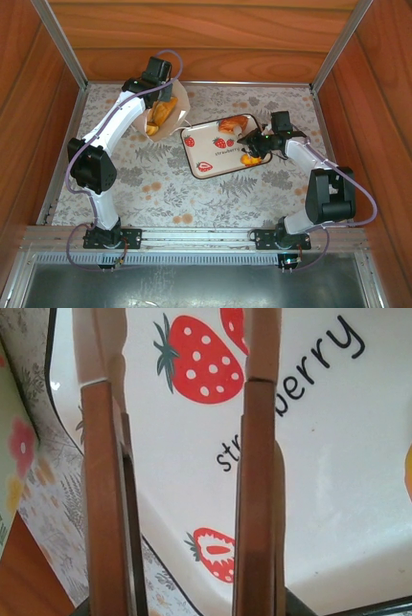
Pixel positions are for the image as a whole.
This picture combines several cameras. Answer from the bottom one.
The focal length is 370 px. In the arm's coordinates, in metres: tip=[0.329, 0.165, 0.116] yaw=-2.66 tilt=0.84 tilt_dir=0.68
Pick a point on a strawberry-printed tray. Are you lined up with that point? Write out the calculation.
Strawberry-printed tray: at (372, 392)
Spot straight below the gripper: (371, 458)
Error right in the image: about -0.008 m
Error up in the image: about 0.027 m
Image right, in the arm's axes = (cos(yaw), sin(yaw)) = (cos(-2.66), sin(-2.66)) = (-0.886, -0.463)
Image up, in the arm's axes = (-sin(yaw), cos(yaw)) = (0.463, -0.886)
Move = error right * image right + error up * image up = -0.008 * (-0.886, -0.463) + 0.027 * (0.463, -0.886) = (0.020, -0.020) m
Target = tip + move = (0.329, 0.165) + (0.020, -0.020) = (0.349, 0.145) m
Length of the move = sqrt(0.020^2 + (-0.020)^2) = 0.028 m
Lined up (within 0.02 m)? 0.028 >= 0.02, so no
